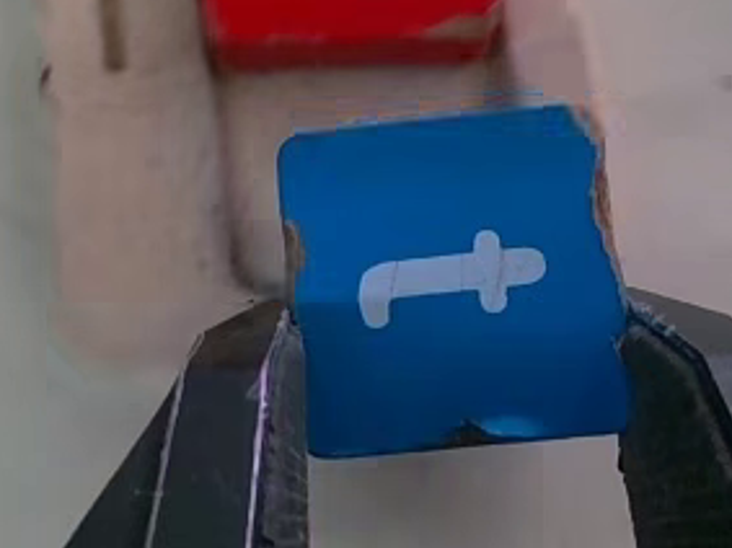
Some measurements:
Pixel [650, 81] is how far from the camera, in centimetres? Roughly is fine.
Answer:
12
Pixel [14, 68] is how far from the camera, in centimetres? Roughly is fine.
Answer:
12
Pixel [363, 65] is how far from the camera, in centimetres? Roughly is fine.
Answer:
12
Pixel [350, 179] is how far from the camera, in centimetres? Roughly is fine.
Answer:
10
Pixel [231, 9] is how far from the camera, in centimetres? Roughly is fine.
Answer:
11
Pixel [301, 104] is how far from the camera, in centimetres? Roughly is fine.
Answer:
12
